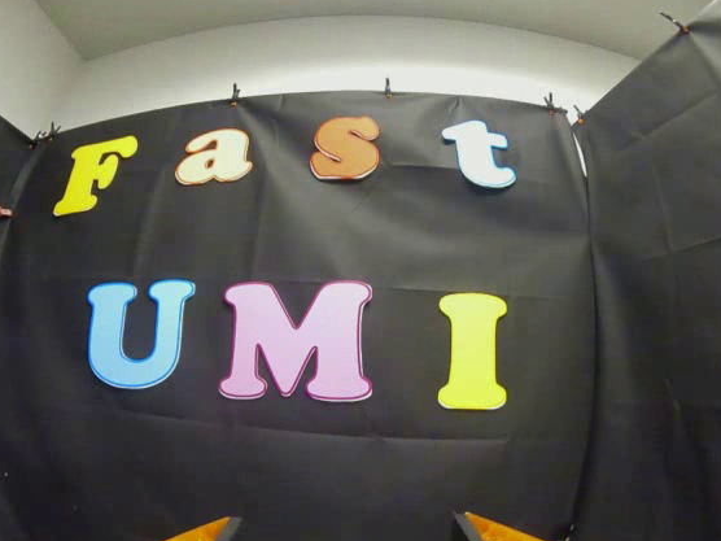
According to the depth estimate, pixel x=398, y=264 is 1001 mm from the camera.
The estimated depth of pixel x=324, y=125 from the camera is 1245 mm.
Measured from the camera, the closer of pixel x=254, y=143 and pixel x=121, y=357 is pixel x=121, y=357.
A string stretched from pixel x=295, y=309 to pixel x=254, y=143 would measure 637 mm.
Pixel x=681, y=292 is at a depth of 707 mm.
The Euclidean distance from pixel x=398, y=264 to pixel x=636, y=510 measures 848 mm.
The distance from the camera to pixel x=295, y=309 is 960 mm.
